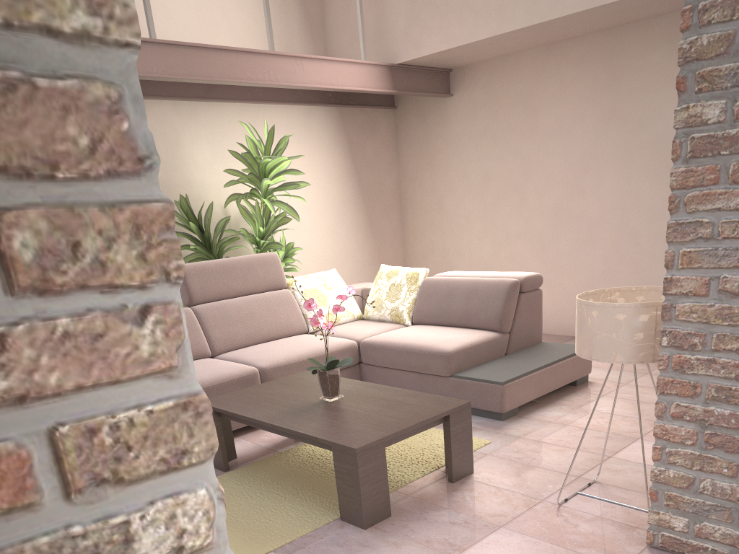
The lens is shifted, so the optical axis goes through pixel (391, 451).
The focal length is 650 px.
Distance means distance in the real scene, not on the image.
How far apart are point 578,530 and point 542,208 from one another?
3.86m

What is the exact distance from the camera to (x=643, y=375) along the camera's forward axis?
171 inches

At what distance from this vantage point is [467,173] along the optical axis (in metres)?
5.90

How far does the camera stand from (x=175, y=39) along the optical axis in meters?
4.79

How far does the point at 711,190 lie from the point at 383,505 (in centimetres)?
157

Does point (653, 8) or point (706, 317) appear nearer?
point (706, 317)

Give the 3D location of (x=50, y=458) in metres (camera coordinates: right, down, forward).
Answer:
(-0.24, 0.00, 0.46)

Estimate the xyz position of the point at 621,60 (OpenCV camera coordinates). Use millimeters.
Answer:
(1647, -2807, 4698)

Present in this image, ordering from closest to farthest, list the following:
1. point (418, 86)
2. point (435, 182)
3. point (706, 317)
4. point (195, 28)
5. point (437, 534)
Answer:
1. point (706, 317)
2. point (437, 534)
3. point (195, 28)
4. point (418, 86)
5. point (435, 182)

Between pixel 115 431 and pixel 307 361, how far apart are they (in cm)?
362

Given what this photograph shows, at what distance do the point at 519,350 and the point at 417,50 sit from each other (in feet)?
8.66

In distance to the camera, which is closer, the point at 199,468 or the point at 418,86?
the point at 199,468

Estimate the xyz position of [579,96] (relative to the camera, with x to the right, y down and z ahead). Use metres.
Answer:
(1.43, -2.71, 4.98)

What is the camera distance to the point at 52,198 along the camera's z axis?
0.43 metres

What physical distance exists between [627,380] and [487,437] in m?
1.35

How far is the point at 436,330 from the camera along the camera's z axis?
4288mm

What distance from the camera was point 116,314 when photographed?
472 millimetres

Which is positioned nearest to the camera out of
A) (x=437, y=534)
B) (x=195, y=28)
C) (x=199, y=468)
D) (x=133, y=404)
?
(x=133, y=404)

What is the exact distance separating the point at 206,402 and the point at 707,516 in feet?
6.56

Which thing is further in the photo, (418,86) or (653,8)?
(418,86)

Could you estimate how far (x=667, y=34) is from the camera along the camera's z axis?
444 centimetres

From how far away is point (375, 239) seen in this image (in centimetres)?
642

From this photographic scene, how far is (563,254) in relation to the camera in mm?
5476
